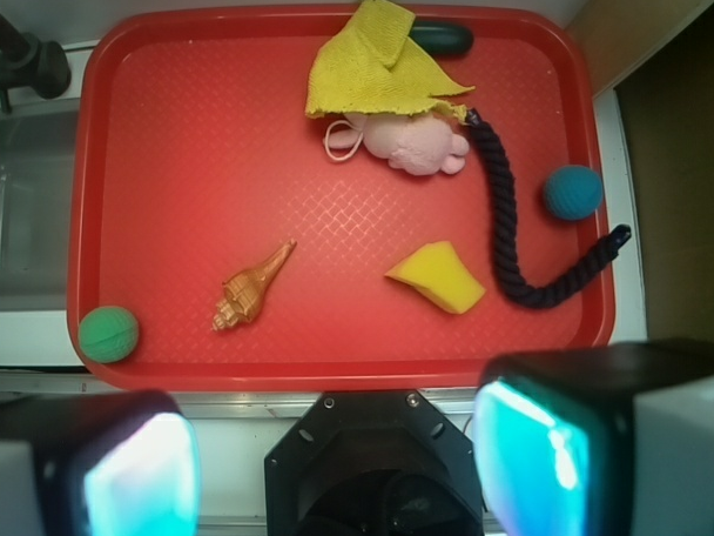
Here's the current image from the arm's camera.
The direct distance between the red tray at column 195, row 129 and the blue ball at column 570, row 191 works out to 29.0 centimeters.
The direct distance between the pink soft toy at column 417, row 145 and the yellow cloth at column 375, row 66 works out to 6.7 centimeters.
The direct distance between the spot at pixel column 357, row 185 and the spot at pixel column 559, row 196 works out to 15.1 centimeters.
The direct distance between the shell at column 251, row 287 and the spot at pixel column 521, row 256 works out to 20.6 centimeters.
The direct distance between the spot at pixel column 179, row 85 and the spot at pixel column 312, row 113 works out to 11.9 centimeters.
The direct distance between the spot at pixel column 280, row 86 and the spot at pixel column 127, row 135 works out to 12.8 centimeters.
